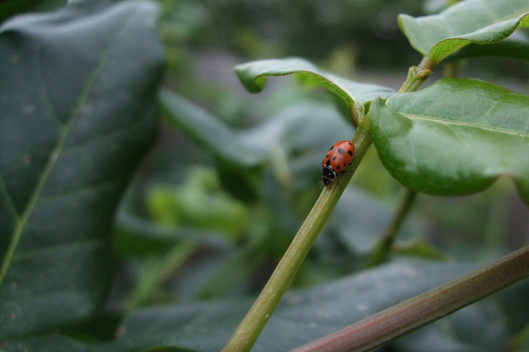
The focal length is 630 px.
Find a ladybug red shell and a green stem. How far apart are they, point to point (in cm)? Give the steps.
Ladybug red shell: at (336, 161), depth: about 6.7 cm
Green stem: at (392, 230), depth: about 9.9 cm
Difference across the image: about 1.5 cm
Depth difference = 9.9 - 6.7 = 3.2 cm
Straight-line distance = sqrt(difference across the image^2 + depth difference^2) = sqrt(1.5^2 + 3.2^2) = 3.5 cm
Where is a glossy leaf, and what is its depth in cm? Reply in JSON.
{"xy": [284, 320], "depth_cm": 7.1}
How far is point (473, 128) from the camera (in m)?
0.06
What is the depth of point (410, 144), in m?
0.05
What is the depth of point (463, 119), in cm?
5.6
